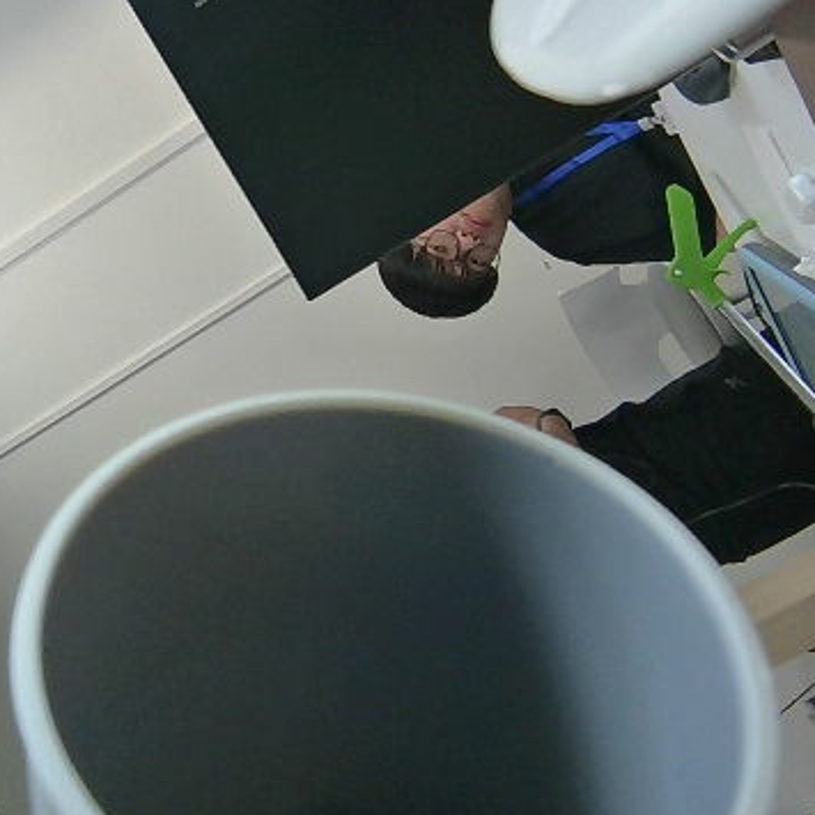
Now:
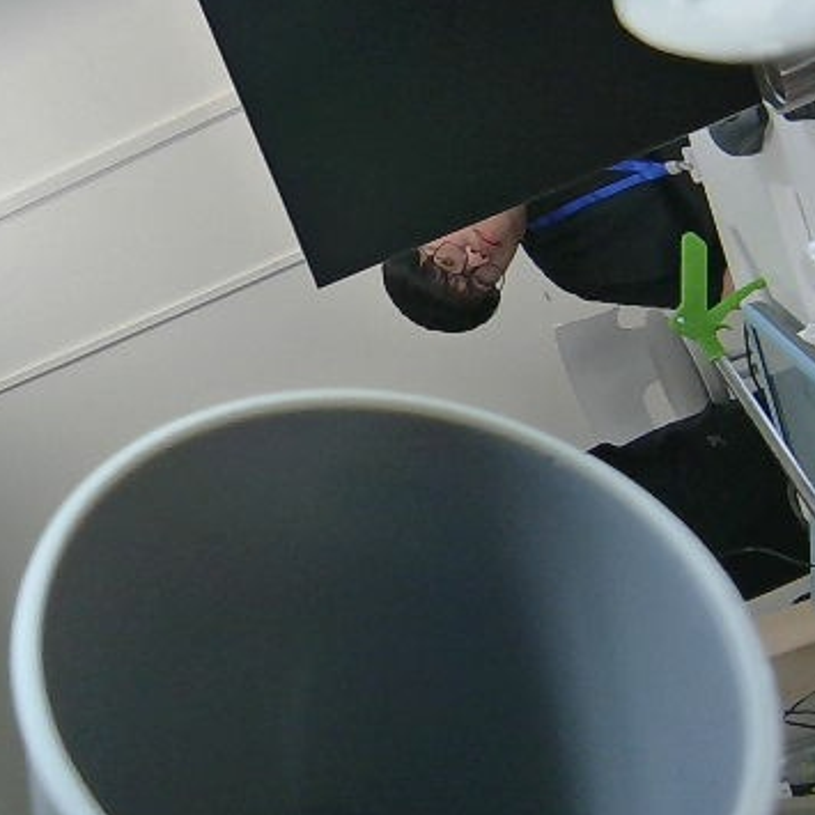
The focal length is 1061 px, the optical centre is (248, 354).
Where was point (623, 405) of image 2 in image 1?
[639, 361]
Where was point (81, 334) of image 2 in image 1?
[93, 372]
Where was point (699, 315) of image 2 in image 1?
[695, 264]
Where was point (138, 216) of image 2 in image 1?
[132, 249]
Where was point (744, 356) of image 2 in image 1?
[747, 298]
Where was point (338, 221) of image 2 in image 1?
[316, 229]
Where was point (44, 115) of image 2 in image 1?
[25, 164]
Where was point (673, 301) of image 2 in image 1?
[668, 254]
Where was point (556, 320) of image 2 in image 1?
[559, 288]
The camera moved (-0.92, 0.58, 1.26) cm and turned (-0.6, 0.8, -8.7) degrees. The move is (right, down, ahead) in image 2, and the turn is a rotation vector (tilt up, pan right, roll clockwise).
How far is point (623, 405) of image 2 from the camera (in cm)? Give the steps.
Same point in image 1: (639, 361)
Lens distortion: small
With the camera's turn undone = (639, 361) rotated by (0.6, -0.8, 8.7) degrees = (618, 408)
Disparity in x = 618 - 623 = -5 px, too small to triangulate
Depth by eye ≈ 251.4 cm
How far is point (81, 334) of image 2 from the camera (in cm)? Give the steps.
Same point in image 1: (93, 372)
Lens distortion: small
With the camera's turn undone = (93, 372) rotated by (0.6, -0.8, 8.7) degrees = (78, 336)
Disparity in x = 78 - 81 = -3 px, too small to triangulate
Depth by eye ≈ 286.3 cm
